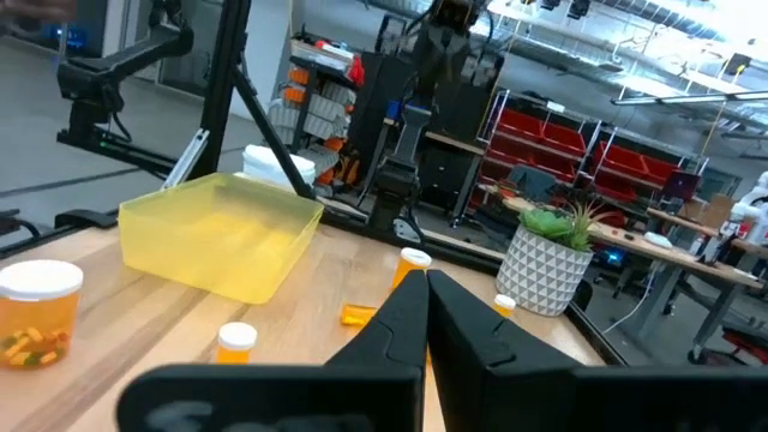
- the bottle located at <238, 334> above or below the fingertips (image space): below
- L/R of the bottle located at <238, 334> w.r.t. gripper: left
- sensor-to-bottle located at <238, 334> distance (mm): 282
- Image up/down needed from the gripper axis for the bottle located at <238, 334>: down
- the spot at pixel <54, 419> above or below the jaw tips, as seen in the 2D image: below
